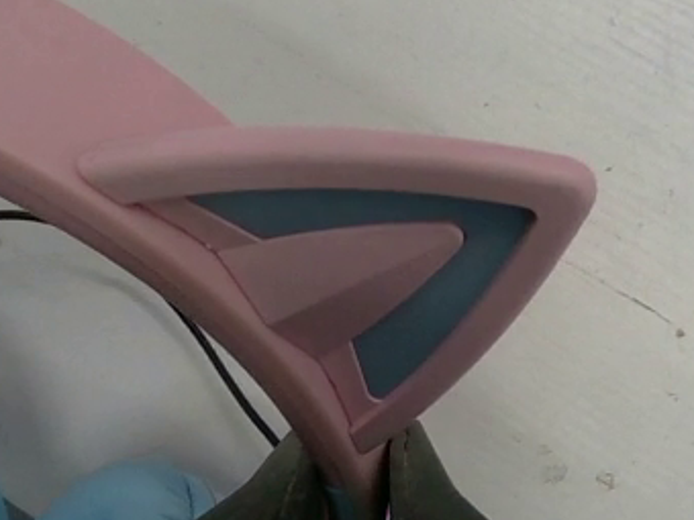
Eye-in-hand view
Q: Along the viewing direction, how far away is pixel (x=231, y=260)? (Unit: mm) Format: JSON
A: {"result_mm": 90}
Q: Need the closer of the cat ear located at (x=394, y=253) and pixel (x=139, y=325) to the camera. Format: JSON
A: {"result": "cat ear located at (x=394, y=253)"}
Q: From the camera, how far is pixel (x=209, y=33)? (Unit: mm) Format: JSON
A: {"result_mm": 259}
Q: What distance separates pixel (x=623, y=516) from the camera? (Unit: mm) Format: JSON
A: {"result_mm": 226}
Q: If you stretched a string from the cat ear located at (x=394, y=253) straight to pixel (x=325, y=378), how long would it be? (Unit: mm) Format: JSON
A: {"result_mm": 23}
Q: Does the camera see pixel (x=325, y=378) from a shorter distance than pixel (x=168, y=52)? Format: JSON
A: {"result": true}
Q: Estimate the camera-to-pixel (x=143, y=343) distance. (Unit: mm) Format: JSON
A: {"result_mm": 254}
